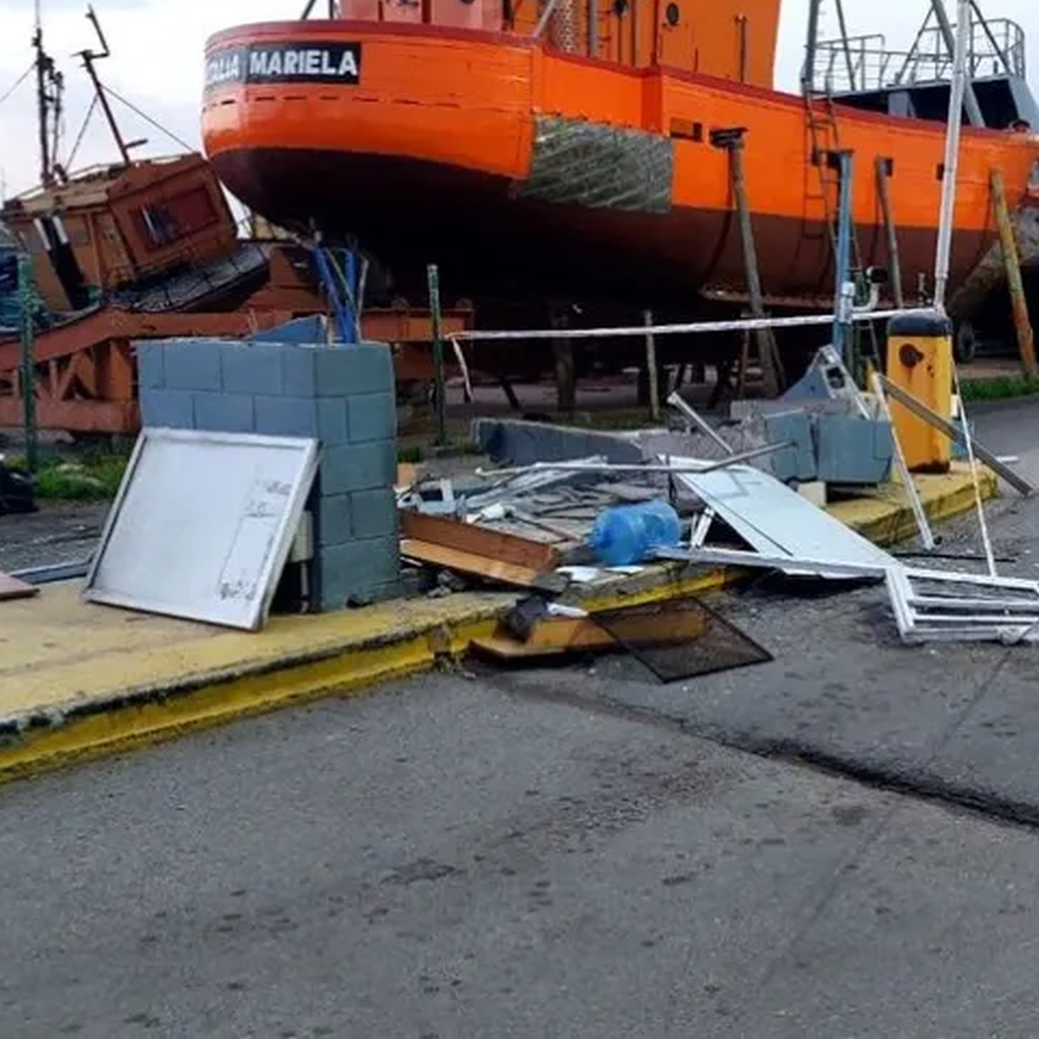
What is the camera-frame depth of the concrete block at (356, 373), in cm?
645.3
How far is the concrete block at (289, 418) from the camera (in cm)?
644.9
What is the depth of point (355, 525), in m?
6.59
